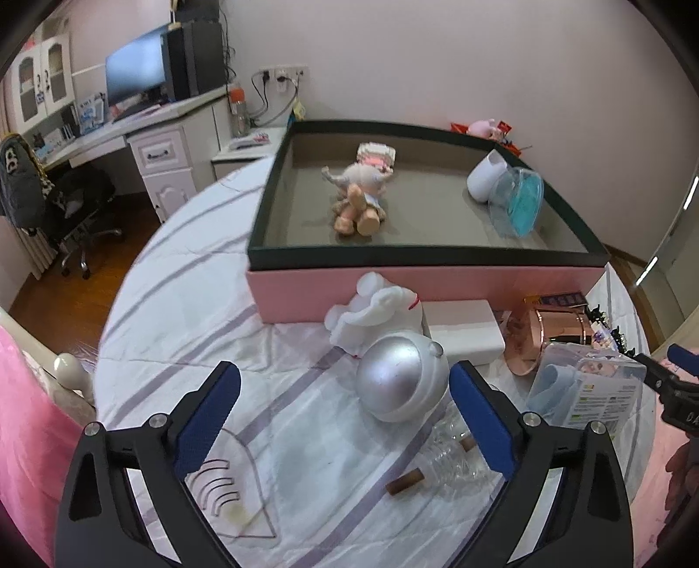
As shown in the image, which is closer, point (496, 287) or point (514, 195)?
point (496, 287)

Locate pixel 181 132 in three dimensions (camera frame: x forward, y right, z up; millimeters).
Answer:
(736, -596, 569)

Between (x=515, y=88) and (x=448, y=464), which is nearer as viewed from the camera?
(x=448, y=464)

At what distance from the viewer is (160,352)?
5.50 inches

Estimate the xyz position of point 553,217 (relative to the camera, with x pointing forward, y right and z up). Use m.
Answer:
(0.211, 0.221, 0.074)

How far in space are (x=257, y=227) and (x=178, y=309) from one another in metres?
0.086

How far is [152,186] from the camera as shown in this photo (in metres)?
0.896

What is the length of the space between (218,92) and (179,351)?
4.119 feet

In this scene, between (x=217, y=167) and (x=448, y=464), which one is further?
(x=217, y=167)

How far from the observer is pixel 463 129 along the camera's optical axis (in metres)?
1.083

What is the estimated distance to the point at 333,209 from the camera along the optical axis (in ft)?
0.733

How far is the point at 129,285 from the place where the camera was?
0.175 m

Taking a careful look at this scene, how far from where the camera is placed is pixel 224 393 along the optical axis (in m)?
0.095

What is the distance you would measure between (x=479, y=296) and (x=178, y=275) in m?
0.220

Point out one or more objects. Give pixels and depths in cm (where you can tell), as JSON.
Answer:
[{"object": "dark monitor", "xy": [136, 74]}, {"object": "white desk", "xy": [144, 123], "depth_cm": 67.2}, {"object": "black office chair", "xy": [79, 206]}, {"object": "power socket panel", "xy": [284, 74], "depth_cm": 98.3}, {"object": "black computer tower", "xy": [192, 57]}]

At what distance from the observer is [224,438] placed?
11.3 cm

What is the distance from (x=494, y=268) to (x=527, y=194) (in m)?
0.138

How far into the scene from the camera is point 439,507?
0.093 metres
